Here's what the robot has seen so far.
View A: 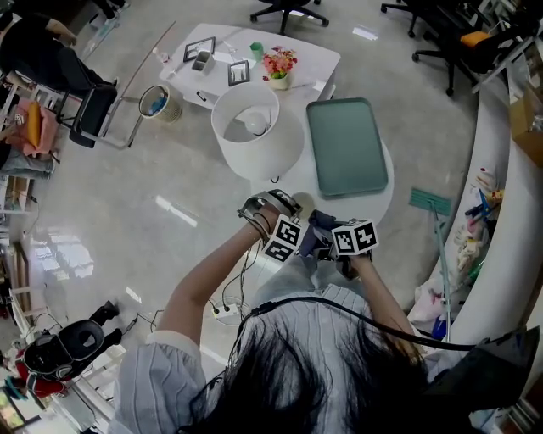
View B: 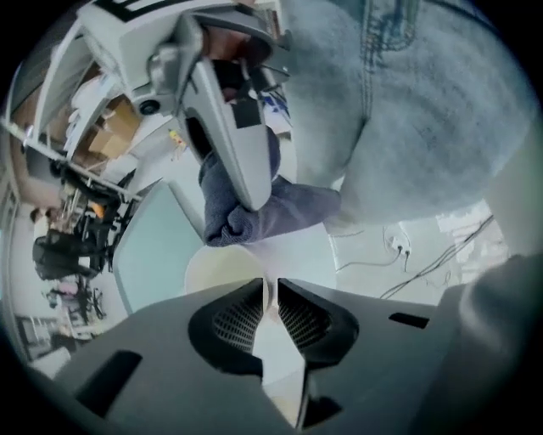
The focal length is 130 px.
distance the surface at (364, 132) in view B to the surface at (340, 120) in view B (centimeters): 4.4
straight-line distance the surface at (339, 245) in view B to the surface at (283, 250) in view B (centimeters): 79.7
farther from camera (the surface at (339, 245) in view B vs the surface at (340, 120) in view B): surface at (339, 245) in view B
